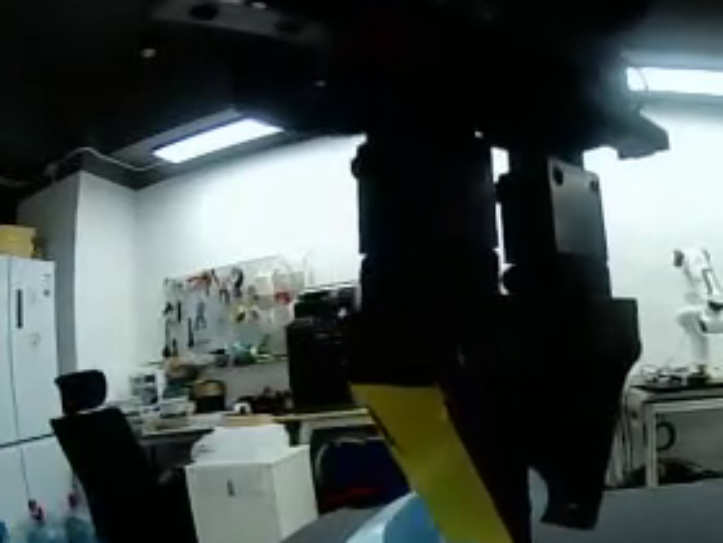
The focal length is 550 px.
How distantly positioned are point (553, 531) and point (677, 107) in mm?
3196

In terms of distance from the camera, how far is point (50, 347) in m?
3.158

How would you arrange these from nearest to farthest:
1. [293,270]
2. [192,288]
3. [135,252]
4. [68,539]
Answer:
[68,539]
[293,270]
[192,288]
[135,252]

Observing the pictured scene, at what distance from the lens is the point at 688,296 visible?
97.72 inches

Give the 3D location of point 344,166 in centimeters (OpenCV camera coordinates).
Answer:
(-12.8, -66.6, 344.5)

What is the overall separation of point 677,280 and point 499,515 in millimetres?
3053

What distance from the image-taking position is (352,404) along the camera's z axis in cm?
264.5

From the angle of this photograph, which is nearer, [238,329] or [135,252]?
[238,329]

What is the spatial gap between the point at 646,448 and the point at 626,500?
69.56 inches

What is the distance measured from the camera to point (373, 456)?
2.708 m

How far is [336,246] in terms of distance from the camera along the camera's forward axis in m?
3.340

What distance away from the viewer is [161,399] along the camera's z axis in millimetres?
3379

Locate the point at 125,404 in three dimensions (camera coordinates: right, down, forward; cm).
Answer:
(-163.5, 76.3, 338.9)

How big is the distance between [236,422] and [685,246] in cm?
254.8

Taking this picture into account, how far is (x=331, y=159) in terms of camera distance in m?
3.485

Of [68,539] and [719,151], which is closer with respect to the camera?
[68,539]

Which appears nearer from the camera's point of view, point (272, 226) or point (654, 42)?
point (654, 42)

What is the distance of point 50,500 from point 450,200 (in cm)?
353.7

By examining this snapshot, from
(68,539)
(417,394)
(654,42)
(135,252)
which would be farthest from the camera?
(135,252)

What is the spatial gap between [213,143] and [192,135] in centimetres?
15.9

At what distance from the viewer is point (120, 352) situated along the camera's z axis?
358.0cm

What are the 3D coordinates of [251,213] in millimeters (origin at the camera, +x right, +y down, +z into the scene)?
(-736, -408, 3597)

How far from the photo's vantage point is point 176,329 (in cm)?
362.8
